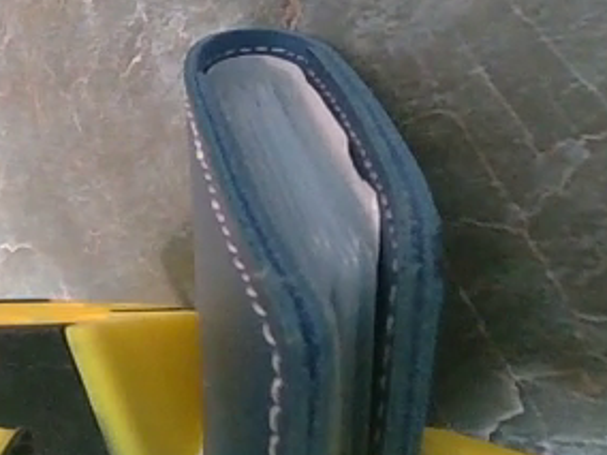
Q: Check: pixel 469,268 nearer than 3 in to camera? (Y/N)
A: N.
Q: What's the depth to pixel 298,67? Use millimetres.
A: 113
